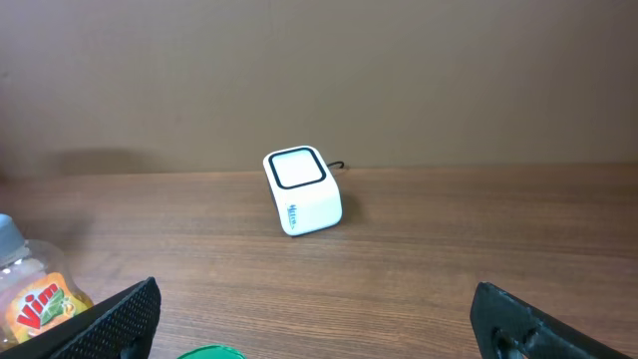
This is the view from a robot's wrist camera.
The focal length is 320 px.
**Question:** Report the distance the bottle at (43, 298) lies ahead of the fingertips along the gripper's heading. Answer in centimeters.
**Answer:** 11.6

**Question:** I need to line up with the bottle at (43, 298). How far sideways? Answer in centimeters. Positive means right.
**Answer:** -21.5

